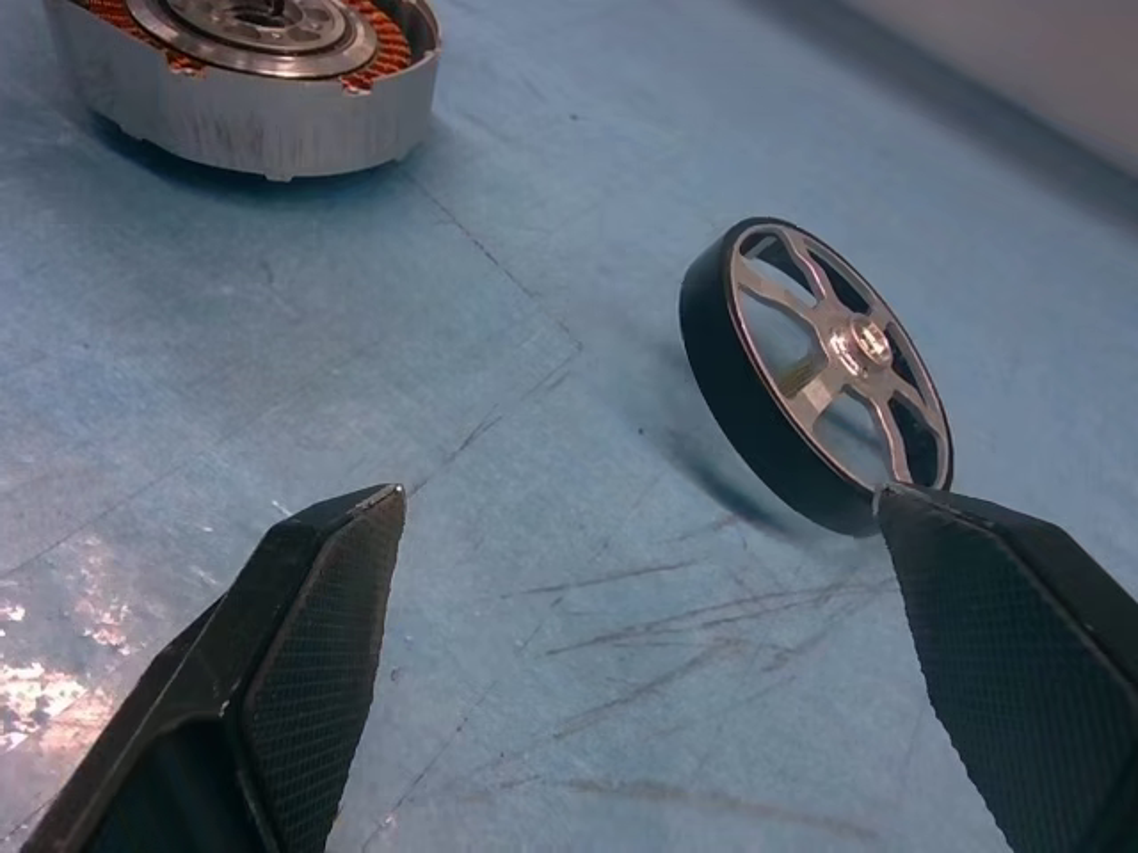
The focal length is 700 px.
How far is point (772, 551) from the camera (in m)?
0.162
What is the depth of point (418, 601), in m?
0.127
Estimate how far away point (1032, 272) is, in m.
0.309
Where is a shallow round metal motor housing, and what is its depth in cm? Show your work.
Location: (281, 89)
Edges: (77, 90), (432, 90)
Apparent size = 432 − 77 = 355 px
Real size ≈ 8.5 cm
Distance from the camera = focal length × real size / apparent size = 700 × 8.5 / 355 = 16.8 cm
